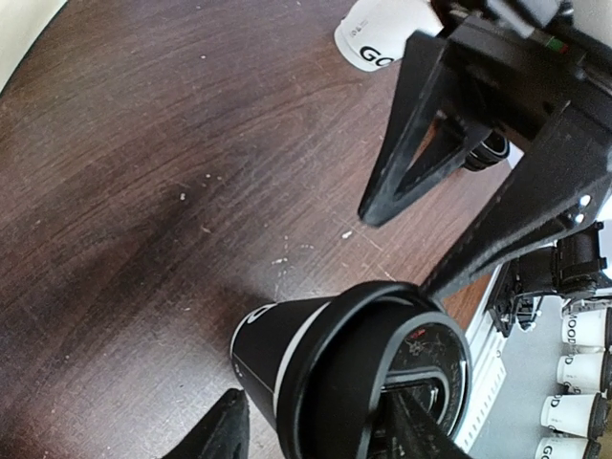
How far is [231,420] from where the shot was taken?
7.5cm

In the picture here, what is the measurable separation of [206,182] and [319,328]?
0.136 meters

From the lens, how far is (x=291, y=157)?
23.0 cm

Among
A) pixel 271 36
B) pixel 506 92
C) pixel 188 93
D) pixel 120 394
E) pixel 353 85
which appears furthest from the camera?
pixel 353 85

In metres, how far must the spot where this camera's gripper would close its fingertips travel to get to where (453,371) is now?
0.054

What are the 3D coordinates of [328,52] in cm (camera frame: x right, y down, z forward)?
(1.3, -17.6, 26.9)

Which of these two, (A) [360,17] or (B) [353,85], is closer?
(A) [360,17]

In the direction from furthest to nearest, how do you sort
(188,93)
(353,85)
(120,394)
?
(353,85) → (188,93) → (120,394)

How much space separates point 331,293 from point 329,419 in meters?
0.150

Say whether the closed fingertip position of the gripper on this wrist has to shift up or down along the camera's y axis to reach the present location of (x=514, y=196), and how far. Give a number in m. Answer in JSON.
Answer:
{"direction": "up", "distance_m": 0.065}

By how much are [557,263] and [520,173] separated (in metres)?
0.358

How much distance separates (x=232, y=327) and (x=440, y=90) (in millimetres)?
169

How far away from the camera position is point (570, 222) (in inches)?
3.65

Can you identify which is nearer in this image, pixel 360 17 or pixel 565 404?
pixel 360 17

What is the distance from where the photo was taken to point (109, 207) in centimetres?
15.9

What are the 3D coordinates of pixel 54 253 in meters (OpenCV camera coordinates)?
(-0.144, 0.008, 0.137)

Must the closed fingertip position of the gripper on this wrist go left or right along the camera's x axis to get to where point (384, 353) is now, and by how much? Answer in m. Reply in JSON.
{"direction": "right", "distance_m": 0.019}

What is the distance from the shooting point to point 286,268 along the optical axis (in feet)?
0.707

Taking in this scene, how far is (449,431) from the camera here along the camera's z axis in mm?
104

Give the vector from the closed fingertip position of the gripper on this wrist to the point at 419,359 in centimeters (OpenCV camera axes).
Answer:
(3.5, -1.2, 0.8)

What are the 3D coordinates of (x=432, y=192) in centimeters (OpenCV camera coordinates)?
(12.3, -4.8, 31.7)

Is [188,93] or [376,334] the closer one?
[376,334]

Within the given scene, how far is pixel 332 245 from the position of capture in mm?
238

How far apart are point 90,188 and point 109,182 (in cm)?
1.2

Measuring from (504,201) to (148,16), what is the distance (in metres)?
0.257

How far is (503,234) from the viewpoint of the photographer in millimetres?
82

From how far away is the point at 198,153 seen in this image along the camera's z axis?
0.192m
